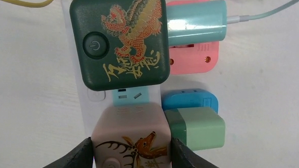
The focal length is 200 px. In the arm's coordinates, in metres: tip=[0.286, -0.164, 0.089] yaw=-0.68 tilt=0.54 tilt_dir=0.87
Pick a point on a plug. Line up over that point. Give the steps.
Plug: at (131, 150)
Going straight down, the gripper lands at: (134, 141)
Error right in the image ~ 0.000 m
Error up in the image ~ 0.002 m
Image right, in the arm's axes = (cos(yaw), sin(yaw)) = (cos(-0.68), sin(-0.68)) = (0.778, -0.629)
Image up, in the arm's axes = (-sin(yaw), cos(yaw)) = (0.629, 0.778)
Move = error right * image right + error up * image up = 0.000 * (0.778, -0.629) + 0.002 * (0.629, 0.778) = (0.001, 0.002) m
Target = tip + move = (0.286, -0.164) + (0.001, 0.002) = (0.287, -0.162) m
Length of the move = sqrt(0.001**2 + 0.002**2) = 0.002 m
Already lined up (within 0.02 m)? 0.002 < 0.02, so yes
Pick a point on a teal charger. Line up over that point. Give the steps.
Teal charger: at (195, 22)
Going straight down, the gripper lands at: (134, 141)
Error right in the image ~ 0.047 m
Error up in the image ~ 0.085 m
Image right, in the arm's axes = (cos(yaw), sin(yaw)) = (cos(-0.68), sin(-0.68)) = (0.778, -0.629)
Image up, in the arm's axes = (-sin(yaw), cos(yaw)) = (0.629, 0.778)
Move = error right * image right + error up * image up = 0.047 * (0.778, -0.629) + 0.085 * (0.629, 0.778) = (0.090, 0.037) m
Target = tip + move = (0.286, -0.164) + (0.090, 0.037) = (0.376, -0.127) m
Length of the move = sqrt(0.090**2 + 0.037**2) = 0.097 m
Already lined up (within 0.02 m)? 0.097 >= 0.02, so no
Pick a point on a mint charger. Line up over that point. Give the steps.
Mint charger: at (195, 127)
Going straight down, the gripper lands at: (134, 141)
Error right in the image ~ 0.048 m
Error up in the image ~ 0.007 m
Image right, in the arm's axes = (cos(yaw), sin(yaw)) = (cos(-0.68), sin(-0.68)) = (0.778, -0.629)
Image up, in the arm's axes = (-sin(yaw), cos(yaw)) = (0.629, 0.778)
Move = error right * image right + error up * image up = 0.048 * (0.778, -0.629) + 0.007 * (0.629, 0.778) = (0.042, -0.025) m
Target = tip + move = (0.286, -0.164) + (0.042, -0.025) = (0.328, -0.189) m
Length of the move = sqrt(0.042**2 + (-0.025)**2) = 0.049 m
Already lined up (within 0.02 m)? 0.049 >= 0.02, so no
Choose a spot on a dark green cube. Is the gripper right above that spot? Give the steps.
Dark green cube: at (118, 35)
Going straight down, the gripper lands at: (134, 141)
Error right in the image ~ -0.008 m
Error up in the image ~ 0.073 m
Image right, in the arm's axes = (cos(yaw), sin(yaw)) = (cos(-0.68), sin(-0.68)) = (0.778, -0.629)
Image up, in the arm's axes = (-sin(yaw), cos(yaw)) = (0.629, 0.778)
Move = error right * image right + error up * image up = -0.008 * (0.778, -0.629) + 0.073 * (0.629, 0.778) = (0.040, 0.062) m
Target = tip + move = (0.286, -0.164) + (0.040, 0.062) = (0.326, -0.102) m
Length of the move = sqrt(0.040**2 + 0.062**2) = 0.074 m
Lined up (within 0.02 m)? 0.074 >= 0.02, so no
